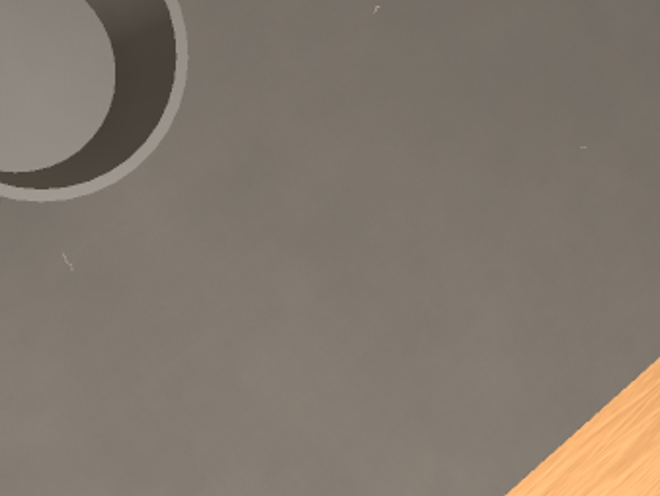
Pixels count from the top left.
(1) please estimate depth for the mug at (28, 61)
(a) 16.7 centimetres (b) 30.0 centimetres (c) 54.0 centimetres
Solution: (b) 30.0 centimetres
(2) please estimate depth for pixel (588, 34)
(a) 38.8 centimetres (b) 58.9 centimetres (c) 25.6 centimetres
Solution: (a) 38.8 centimetres
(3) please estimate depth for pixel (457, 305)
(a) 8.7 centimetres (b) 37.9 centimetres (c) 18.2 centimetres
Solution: (b) 37.9 centimetres
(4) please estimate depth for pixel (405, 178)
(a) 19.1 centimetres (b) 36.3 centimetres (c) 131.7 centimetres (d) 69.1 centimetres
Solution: (b) 36.3 centimetres
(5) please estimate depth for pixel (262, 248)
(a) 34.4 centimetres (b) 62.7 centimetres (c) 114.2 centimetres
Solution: (a) 34.4 centimetres
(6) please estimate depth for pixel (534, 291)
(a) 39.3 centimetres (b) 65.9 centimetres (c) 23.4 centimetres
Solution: (a) 39.3 centimetres
